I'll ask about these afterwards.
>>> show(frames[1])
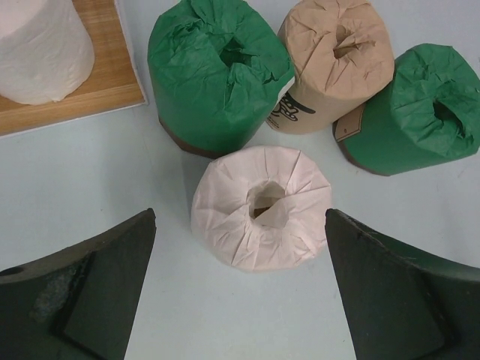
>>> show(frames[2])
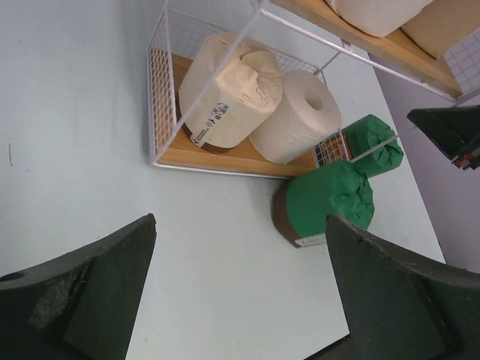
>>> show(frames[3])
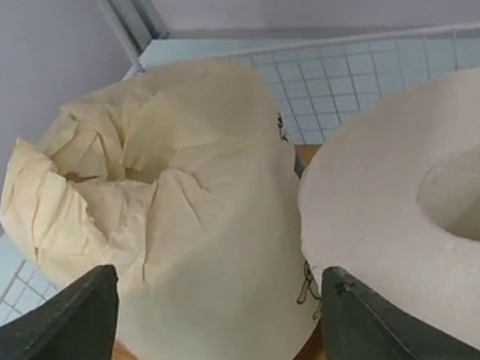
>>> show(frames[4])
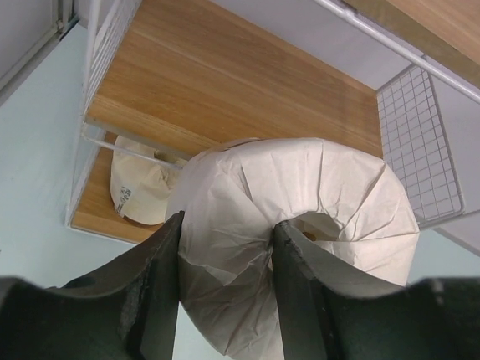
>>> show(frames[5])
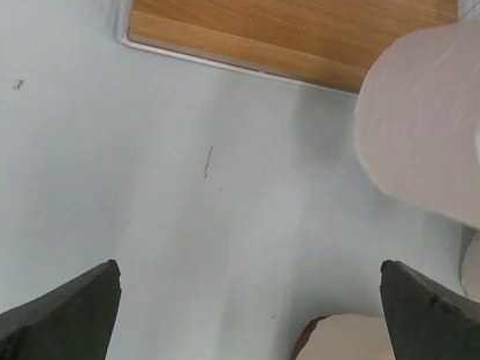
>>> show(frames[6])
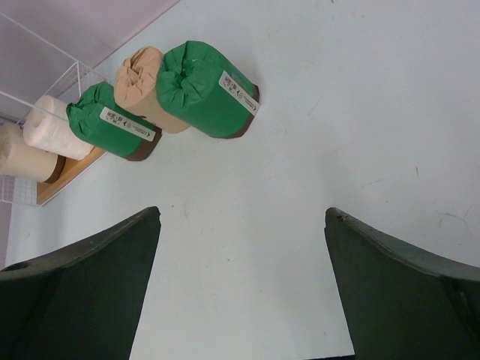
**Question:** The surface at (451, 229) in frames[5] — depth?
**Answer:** 0.38 meters or so.

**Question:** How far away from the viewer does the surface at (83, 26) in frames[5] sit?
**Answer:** Maybe 0.34 meters.

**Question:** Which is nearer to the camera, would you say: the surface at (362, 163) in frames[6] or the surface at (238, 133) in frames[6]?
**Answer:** The surface at (362, 163) in frames[6].

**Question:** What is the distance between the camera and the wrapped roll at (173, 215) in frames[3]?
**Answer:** Around 0.18 meters.

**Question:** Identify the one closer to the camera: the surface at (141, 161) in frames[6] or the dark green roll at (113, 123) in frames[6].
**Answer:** The dark green roll at (113, 123) in frames[6] is nearer the lens.

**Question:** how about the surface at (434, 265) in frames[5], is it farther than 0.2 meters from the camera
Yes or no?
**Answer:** Yes.

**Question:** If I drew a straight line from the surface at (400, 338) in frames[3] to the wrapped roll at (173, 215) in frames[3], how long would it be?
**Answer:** About 0.10 meters apart.

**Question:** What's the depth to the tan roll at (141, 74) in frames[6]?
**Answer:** That's 0.43 meters.

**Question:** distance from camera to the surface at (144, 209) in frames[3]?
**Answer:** Estimated at 0.19 meters.

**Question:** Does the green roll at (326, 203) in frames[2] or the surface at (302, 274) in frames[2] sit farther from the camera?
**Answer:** I'd go with the surface at (302, 274) in frames[2].

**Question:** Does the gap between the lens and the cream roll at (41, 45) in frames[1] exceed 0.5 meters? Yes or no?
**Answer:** No.

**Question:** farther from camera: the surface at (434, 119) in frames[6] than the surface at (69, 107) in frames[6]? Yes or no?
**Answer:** No.

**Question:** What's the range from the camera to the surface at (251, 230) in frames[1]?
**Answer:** About 0.21 meters.

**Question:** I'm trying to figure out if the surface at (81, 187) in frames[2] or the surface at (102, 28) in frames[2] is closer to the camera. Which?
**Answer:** The surface at (81, 187) in frames[2] is closest.

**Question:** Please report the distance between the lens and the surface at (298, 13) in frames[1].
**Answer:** The camera is 0.24 meters from the surface at (298, 13) in frames[1].

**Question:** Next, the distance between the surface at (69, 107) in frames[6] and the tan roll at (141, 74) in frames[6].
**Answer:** ~0.15 meters

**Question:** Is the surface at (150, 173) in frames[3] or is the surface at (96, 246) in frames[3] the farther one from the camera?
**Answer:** The surface at (150, 173) in frames[3] is the more distant one.

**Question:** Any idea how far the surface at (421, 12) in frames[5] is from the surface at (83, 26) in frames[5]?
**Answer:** It's about 0.29 meters.

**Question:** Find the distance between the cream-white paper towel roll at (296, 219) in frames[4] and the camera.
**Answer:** Looks like 0.14 meters.

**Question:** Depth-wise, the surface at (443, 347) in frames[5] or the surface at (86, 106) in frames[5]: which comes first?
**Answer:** It looks like the surface at (443, 347) in frames[5] is nearer.

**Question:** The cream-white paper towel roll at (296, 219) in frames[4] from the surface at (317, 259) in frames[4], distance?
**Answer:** Somewhere around 0.05 meters.

